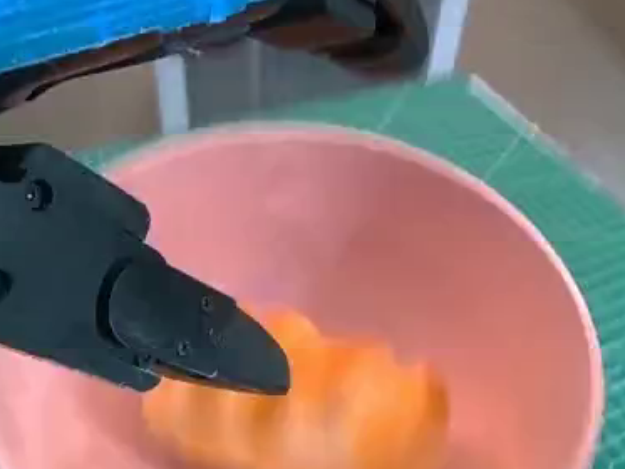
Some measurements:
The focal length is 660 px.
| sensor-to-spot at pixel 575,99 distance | 1.758 meters. |
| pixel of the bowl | 545,290 |
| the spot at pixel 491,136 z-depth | 0.457 meters. |
